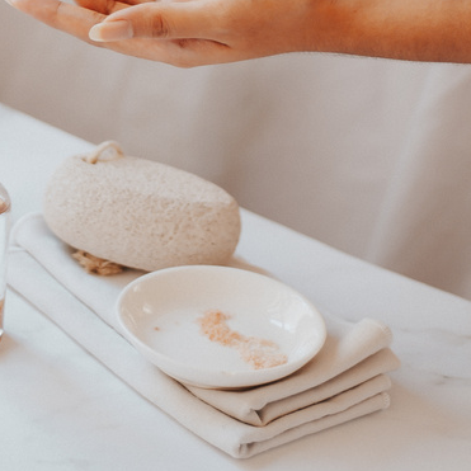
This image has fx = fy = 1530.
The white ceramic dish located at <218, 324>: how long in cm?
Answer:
10.6 cm
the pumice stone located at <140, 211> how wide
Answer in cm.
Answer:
5.8 cm
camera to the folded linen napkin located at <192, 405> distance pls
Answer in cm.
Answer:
72.6 cm
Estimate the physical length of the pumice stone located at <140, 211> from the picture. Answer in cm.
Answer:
10.8 cm
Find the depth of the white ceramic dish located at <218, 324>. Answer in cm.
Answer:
77.8 cm
